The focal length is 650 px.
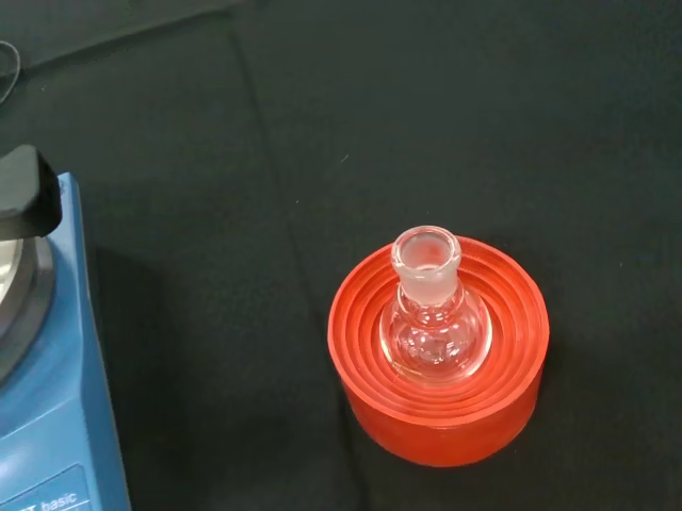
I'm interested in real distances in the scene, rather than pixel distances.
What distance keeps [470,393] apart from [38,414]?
7.07 inches

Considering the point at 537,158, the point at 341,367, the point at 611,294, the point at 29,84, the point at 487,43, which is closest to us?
the point at 341,367

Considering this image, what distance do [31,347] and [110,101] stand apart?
25.4 centimetres

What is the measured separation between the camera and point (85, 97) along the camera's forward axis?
1.626 ft

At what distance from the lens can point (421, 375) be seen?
280 mm

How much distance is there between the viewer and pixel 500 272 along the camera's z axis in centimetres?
29.5

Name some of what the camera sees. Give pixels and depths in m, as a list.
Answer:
- flask [432, 315]: 0.265 m
- red ribbed stand [440, 434]: 0.261 m

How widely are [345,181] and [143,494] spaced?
20.9 centimetres

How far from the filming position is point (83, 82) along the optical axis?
507 mm

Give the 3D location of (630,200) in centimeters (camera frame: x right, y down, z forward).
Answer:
(15.8, -3.1, 36.3)

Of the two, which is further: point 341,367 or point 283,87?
point 283,87

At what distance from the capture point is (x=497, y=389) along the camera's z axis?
26.8 centimetres

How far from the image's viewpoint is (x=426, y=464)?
0.964 feet

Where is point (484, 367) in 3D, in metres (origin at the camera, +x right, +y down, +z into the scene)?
(0.059, 0.047, 0.277)

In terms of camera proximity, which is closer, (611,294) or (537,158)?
(611,294)

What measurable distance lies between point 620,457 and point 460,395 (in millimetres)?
78

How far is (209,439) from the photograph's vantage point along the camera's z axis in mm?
319

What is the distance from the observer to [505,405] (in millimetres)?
255
